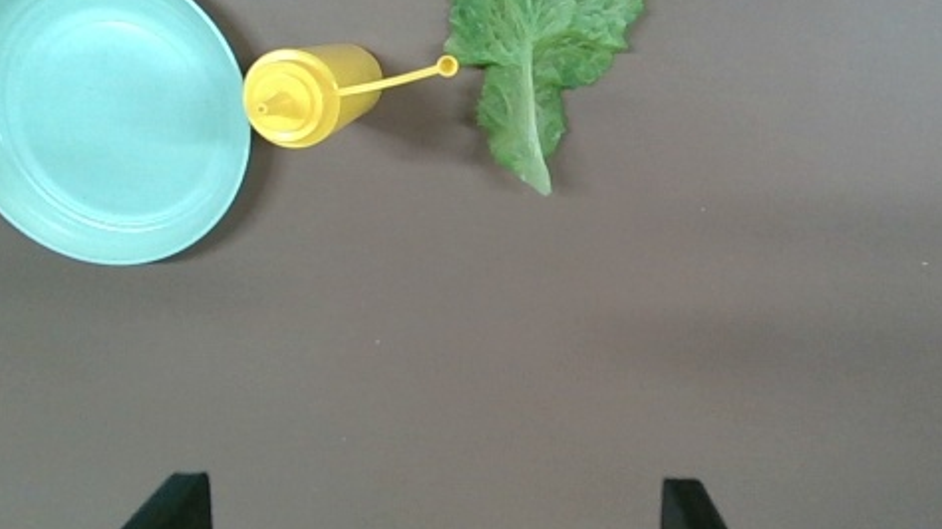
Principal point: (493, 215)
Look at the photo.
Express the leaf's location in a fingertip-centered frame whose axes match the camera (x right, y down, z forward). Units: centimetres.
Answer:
(4.5, -19.0, 30.6)
